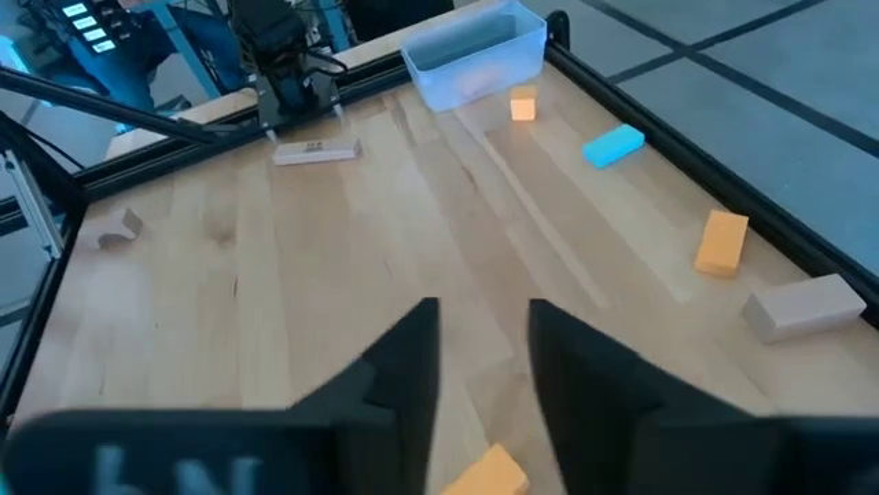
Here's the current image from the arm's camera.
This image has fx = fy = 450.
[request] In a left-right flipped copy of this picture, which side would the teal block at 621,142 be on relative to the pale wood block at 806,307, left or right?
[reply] right
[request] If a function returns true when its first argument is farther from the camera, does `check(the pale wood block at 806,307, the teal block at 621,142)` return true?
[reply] no
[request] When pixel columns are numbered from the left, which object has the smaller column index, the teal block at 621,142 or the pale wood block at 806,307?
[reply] the teal block
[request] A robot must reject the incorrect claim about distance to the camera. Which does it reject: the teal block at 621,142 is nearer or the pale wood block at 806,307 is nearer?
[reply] the teal block is nearer
